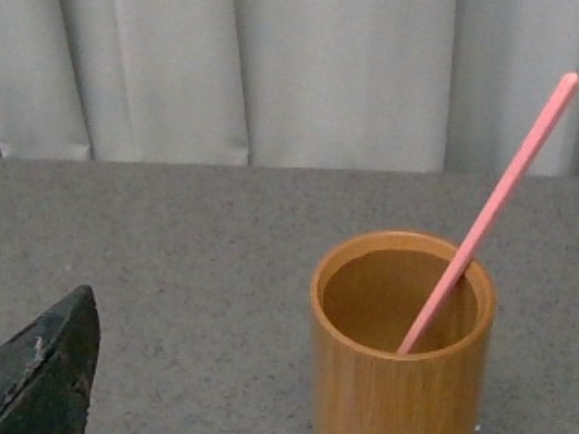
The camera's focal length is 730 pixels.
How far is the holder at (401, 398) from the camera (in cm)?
32.2
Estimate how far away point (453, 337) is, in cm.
34.7
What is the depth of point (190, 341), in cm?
46.6
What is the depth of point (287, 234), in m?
0.558
